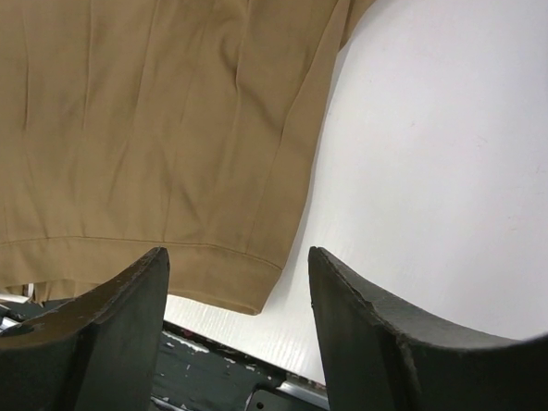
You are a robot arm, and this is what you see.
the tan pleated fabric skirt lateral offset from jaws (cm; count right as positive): -11.2
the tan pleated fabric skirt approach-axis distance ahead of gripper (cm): 22.4
